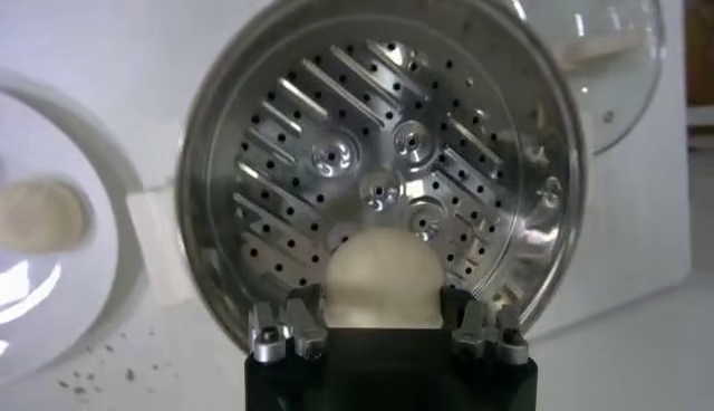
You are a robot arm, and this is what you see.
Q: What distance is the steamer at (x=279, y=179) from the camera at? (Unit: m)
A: 0.296
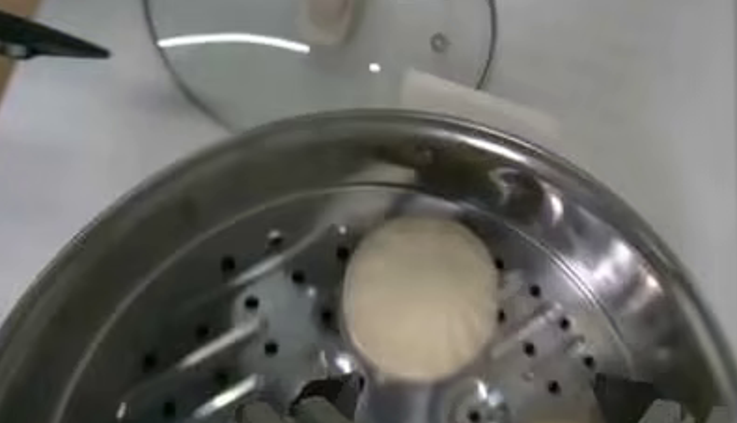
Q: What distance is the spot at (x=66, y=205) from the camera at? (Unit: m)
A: 0.445
